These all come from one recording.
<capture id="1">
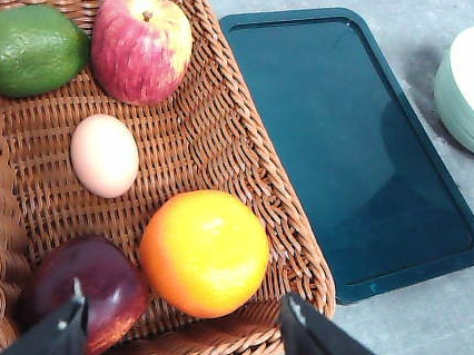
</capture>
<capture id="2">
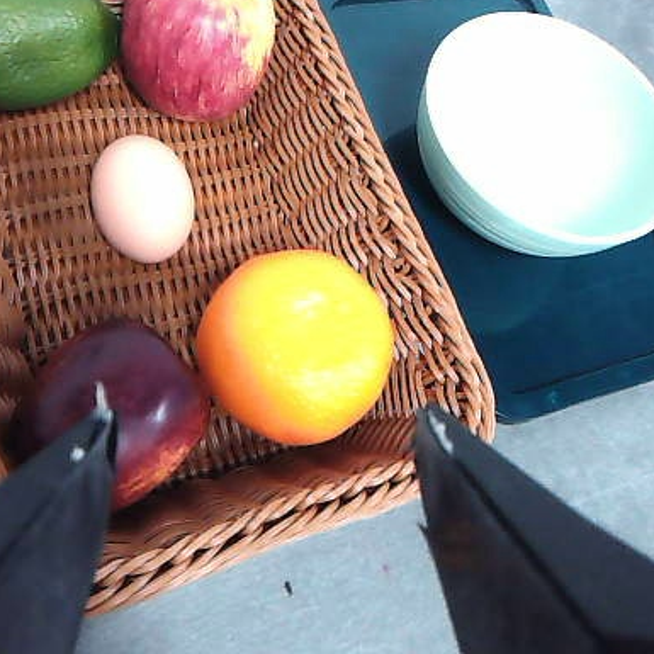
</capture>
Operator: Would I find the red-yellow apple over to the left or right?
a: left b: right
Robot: a: left
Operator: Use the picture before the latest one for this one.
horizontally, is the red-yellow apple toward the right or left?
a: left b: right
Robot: a: left
